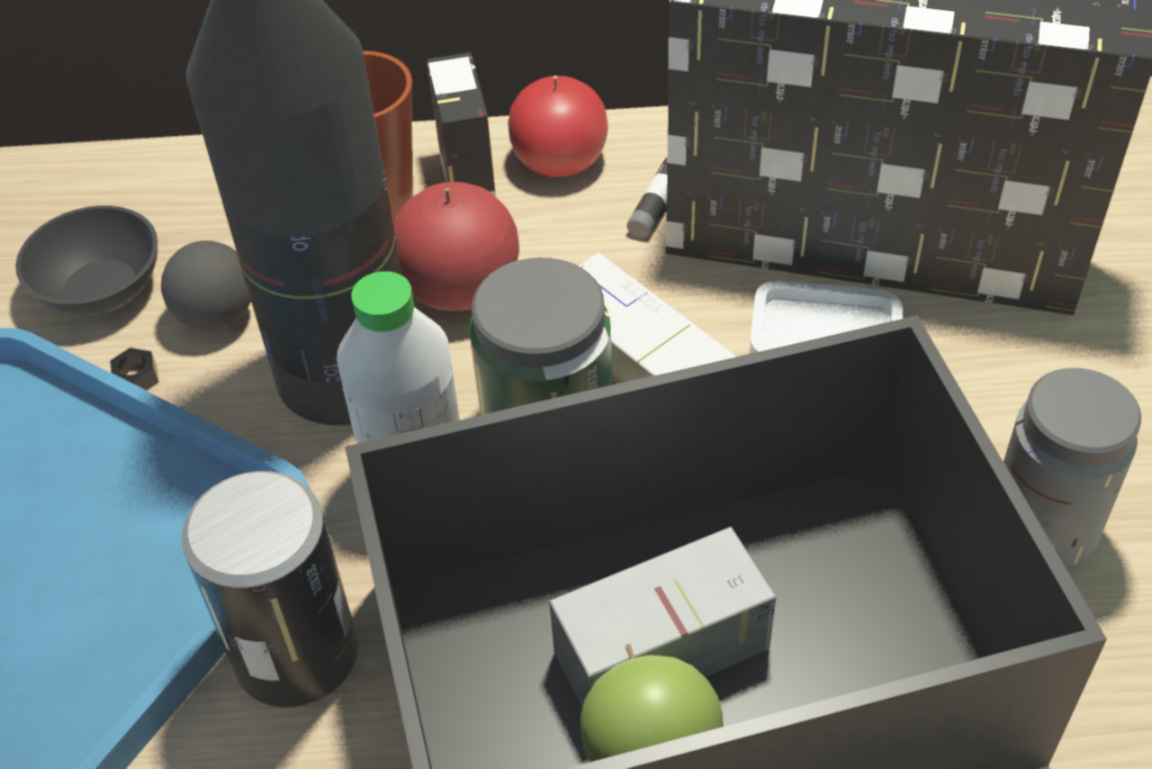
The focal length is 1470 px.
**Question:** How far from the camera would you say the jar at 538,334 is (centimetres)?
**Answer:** 78.5cm

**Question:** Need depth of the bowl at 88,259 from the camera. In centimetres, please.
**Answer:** 97.4cm

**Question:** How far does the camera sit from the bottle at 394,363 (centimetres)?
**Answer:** 75.3cm

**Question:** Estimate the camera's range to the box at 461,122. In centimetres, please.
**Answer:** 93.7cm

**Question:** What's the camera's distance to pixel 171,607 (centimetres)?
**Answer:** 79.8cm

